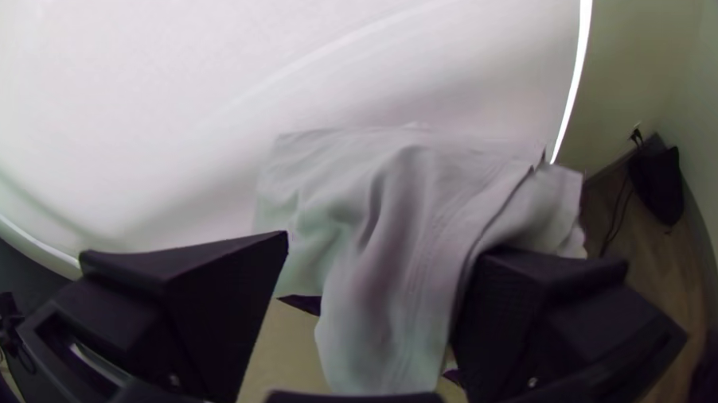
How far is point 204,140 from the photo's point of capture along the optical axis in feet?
1.268

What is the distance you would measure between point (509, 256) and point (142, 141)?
0.514m

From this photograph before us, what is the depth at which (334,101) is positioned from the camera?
1.218ft

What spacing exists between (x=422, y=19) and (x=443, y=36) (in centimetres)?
4.1

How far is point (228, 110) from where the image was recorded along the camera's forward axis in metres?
0.350

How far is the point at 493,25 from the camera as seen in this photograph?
284 mm

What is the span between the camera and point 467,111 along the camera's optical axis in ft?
1.374

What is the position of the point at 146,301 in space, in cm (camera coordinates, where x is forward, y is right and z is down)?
(4.4, -4.6, 2.4)

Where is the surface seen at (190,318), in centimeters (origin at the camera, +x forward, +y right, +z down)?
(5.3, -4.0, 3.0)

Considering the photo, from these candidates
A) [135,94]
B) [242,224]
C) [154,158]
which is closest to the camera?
[135,94]

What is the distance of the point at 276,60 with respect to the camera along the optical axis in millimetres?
300

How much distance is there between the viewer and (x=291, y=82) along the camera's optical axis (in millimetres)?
333

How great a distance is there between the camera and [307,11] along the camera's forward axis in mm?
250

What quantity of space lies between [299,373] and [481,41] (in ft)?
1.876

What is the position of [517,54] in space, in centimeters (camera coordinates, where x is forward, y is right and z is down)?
(32.3, 24.6, -21.8)

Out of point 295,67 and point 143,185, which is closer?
point 295,67

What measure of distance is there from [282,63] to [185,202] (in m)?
0.400

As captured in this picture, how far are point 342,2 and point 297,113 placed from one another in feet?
0.580

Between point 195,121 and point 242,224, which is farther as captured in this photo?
point 242,224

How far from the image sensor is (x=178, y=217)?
1.863ft

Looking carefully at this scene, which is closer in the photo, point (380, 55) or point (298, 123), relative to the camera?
point (380, 55)

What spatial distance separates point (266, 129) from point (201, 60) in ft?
0.499

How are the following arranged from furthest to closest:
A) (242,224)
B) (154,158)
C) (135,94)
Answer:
(242,224), (154,158), (135,94)
